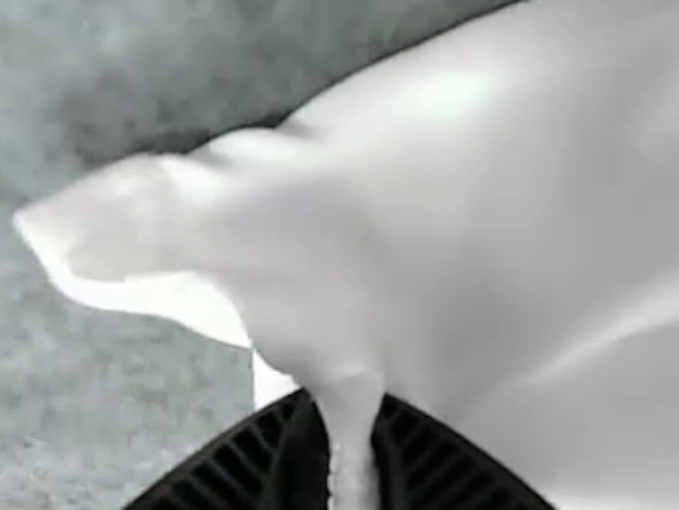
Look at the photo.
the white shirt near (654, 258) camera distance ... 6 inches.
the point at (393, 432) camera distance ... 5 inches.
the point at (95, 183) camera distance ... 5 inches.
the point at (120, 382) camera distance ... 7 inches.
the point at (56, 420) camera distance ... 7 inches.
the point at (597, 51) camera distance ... 5 inches.
